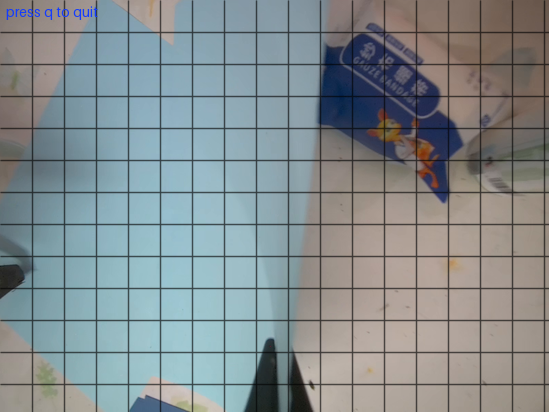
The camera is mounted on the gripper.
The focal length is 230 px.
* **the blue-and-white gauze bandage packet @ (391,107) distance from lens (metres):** 0.147
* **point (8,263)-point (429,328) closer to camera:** point (429,328)
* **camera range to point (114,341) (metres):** 0.224
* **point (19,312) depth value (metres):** 0.240
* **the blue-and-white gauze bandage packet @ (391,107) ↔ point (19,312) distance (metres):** 0.389
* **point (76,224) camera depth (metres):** 0.225
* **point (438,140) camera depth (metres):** 0.148
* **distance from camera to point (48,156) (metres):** 0.227
